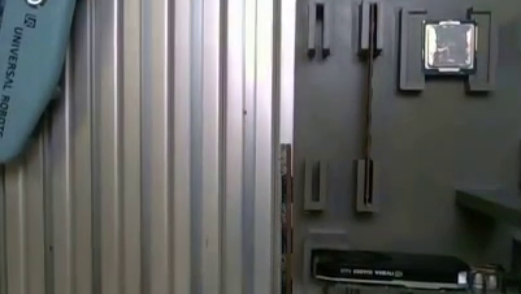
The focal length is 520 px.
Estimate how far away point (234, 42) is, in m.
0.38
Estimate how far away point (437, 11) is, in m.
0.35
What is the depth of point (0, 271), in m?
0.41
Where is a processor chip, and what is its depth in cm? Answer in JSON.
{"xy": [447, 39], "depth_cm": 34.7}
